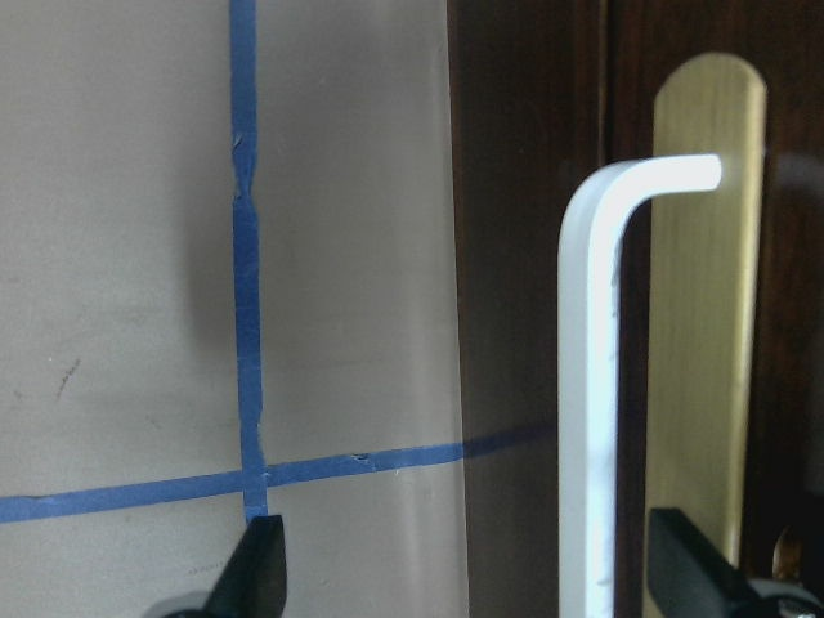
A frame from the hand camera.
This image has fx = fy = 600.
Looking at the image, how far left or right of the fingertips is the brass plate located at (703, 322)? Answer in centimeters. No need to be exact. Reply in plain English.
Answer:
For the fingers to line up with the brass plate located at (703, 322), the hand should shift 5 cm to the right.
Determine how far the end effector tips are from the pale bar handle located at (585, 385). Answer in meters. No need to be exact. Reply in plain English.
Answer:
The separation between the fingertips and the pale bar handle located at (585, 385) measures 0.06 m.
